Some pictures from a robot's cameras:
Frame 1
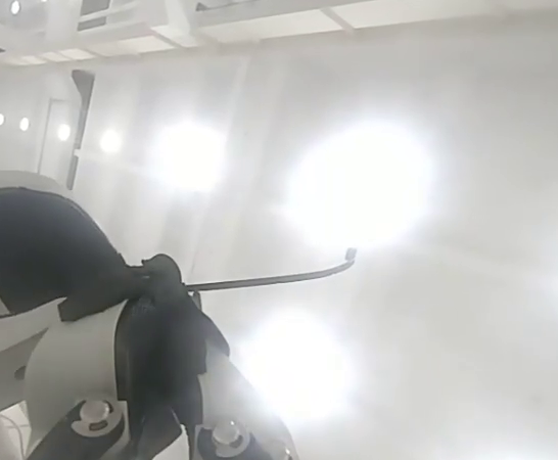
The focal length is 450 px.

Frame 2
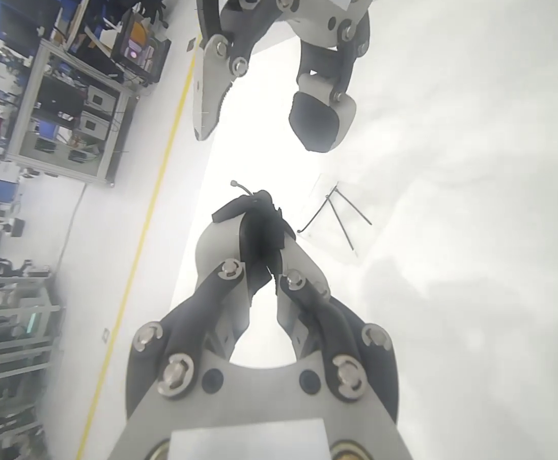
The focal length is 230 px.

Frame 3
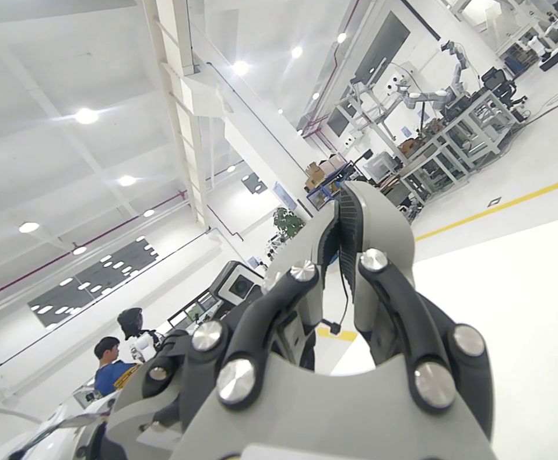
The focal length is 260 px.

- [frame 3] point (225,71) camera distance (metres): 6.71
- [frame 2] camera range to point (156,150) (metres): 2.18
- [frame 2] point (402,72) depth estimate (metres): 0.32
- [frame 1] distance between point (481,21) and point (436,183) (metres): 0.70
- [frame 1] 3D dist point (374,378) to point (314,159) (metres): 1.35
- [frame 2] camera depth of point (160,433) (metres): 0.05
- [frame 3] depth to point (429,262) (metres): 0.64
